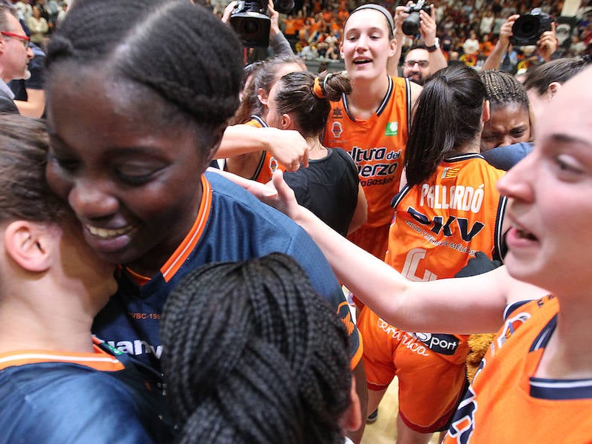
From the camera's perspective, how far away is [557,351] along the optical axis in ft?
2.23

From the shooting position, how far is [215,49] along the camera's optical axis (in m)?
0.63

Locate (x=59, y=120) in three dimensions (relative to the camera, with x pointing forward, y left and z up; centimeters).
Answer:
(59, 32, 14)

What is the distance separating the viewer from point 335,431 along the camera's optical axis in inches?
20.8

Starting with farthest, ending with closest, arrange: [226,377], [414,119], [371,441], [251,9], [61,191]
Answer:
1. [251,9]
2. [371,441]
3. [414,119]
4. [61,191]
5. [226,377]

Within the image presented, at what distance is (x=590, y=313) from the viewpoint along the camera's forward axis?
61cm

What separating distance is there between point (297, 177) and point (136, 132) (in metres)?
1.14

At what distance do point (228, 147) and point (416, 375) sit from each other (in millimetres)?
1058

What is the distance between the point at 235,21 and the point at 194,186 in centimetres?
212

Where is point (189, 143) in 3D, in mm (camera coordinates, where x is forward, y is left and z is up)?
(640, 155, 114)

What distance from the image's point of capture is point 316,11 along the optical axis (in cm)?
1094

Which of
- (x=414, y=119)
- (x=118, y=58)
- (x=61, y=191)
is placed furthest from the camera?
(x=414, y=119)

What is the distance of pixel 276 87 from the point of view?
1.84m

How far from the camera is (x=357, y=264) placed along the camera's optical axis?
42.3 inches

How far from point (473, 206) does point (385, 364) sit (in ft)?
2.30

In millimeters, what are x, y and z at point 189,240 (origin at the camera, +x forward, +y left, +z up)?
(779, 189, -34)

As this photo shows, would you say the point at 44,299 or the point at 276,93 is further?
the point at 276,93

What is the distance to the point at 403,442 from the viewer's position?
176 cm

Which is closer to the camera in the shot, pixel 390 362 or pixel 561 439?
pixel 561 439

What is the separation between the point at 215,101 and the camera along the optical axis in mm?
648

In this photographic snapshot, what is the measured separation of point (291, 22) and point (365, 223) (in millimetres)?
9283

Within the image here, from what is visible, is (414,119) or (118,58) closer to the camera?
(118,58)

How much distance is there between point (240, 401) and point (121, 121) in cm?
37
